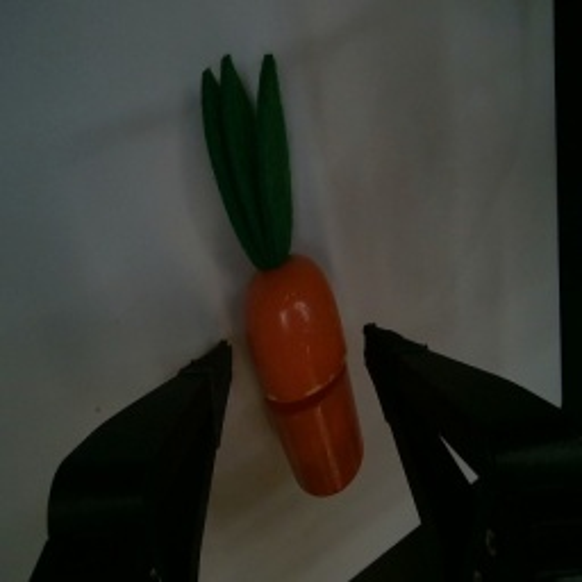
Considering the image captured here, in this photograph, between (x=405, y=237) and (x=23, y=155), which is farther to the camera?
(x=405, y=237)

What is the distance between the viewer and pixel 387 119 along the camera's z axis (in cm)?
14.4

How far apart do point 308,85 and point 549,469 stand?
0.379ft

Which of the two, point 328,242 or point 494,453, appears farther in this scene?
point 328,242

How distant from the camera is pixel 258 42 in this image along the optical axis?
12.6 centimetres

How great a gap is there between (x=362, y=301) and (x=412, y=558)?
129 mm

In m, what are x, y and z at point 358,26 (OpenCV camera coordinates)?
(0.025, -0.076, 0.134)

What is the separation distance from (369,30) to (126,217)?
0.105 m

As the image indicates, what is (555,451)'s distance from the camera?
7.2 cm

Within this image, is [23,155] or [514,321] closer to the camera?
[23,155]

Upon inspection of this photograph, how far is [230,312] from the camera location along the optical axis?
0.146m

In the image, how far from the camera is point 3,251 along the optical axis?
121 millimetres

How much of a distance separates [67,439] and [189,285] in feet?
0.223

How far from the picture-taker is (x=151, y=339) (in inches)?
5.53

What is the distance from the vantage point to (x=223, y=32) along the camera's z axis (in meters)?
0.123

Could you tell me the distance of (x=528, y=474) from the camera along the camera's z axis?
7.2cm

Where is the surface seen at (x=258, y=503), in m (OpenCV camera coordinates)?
(-0.016, 0.075, 0.170)
